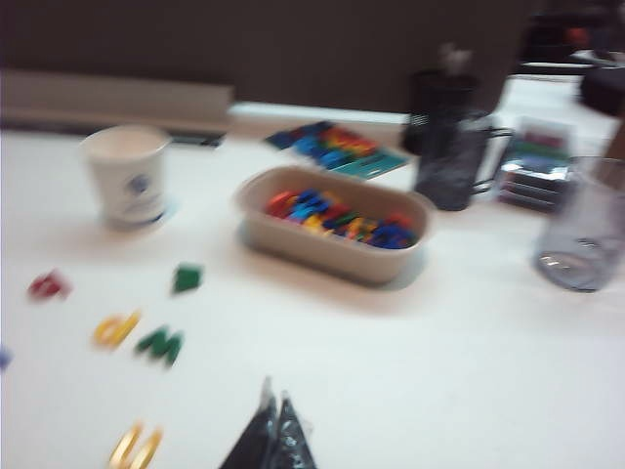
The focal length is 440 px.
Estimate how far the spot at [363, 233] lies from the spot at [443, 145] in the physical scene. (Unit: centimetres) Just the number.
13.4
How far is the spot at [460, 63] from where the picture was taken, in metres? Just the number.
0.618
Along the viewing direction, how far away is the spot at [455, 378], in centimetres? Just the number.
31.8
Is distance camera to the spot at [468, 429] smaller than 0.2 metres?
no
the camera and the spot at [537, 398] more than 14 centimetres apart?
yes
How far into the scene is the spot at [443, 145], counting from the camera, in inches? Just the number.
18.6
